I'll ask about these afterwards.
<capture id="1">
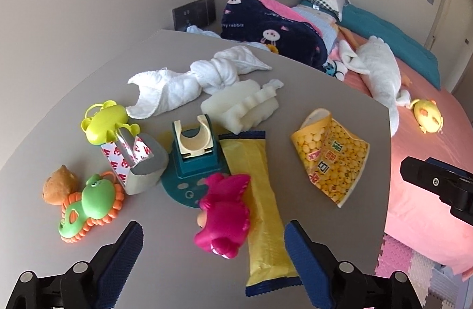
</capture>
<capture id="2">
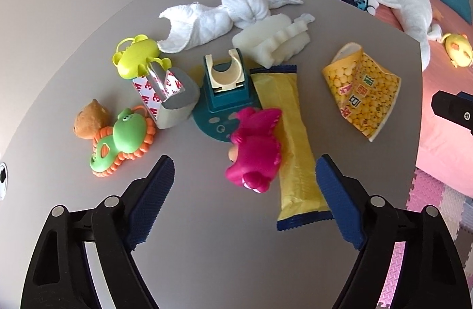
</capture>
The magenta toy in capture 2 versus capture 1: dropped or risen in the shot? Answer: risen
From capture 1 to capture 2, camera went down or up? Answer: down
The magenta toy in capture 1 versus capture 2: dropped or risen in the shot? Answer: dropped
